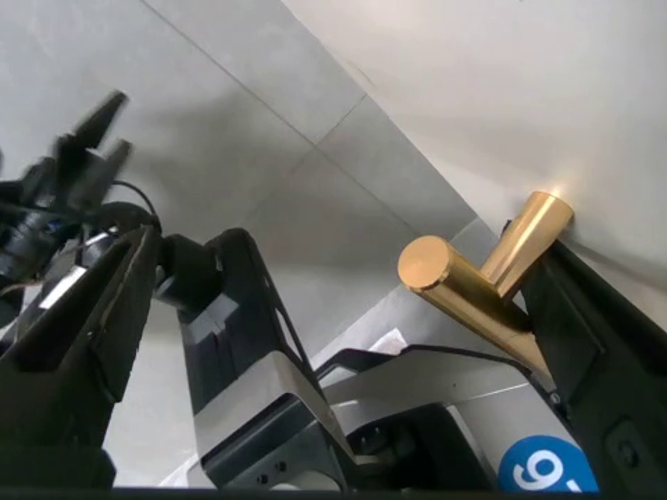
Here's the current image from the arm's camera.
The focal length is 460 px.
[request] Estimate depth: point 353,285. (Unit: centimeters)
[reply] roughly 91.9 centimeters
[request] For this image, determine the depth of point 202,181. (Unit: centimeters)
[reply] roughly 63.5 centimeters
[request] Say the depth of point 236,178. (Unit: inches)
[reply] roughly 25.7 inches
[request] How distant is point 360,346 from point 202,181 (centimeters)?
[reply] roughly 51.3 centimeters
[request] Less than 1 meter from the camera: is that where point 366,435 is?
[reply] yes
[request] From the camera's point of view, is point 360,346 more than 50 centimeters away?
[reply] yes
